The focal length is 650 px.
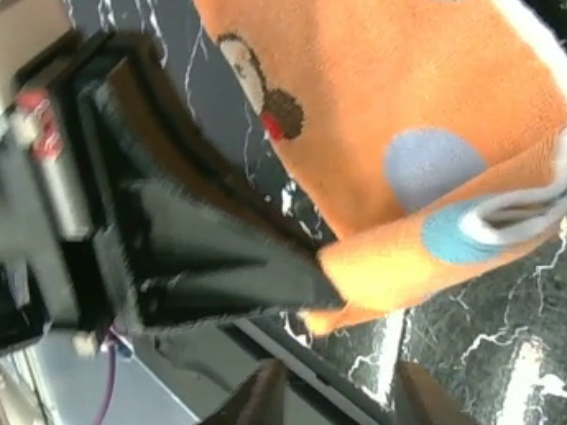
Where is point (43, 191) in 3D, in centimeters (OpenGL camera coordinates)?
(-7.3, 0.6, -20.8)

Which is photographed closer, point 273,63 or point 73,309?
point 73,309

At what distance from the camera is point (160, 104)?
0.231 metres

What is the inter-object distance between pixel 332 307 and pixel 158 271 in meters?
0.067

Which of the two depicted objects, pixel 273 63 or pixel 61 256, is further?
pixel 273 63

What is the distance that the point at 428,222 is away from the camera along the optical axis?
206 millimetres

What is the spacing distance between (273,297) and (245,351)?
193 millimetres

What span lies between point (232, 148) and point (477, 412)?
190 millimetres

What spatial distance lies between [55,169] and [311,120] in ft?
0.365

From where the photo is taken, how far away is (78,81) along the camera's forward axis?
0.203 metres

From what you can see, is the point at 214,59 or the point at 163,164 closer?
the point at 163,164

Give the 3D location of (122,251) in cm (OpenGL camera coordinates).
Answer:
(-5.4, -1.4, -22.4)

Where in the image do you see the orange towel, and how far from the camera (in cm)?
(372, 82), 24.7 cm

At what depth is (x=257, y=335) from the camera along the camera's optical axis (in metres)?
0.414

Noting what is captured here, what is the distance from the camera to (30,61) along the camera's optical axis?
211 millimetres

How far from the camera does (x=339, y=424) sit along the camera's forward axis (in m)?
0.374

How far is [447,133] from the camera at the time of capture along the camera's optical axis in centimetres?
22.9

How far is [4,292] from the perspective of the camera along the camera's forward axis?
513 millimetres
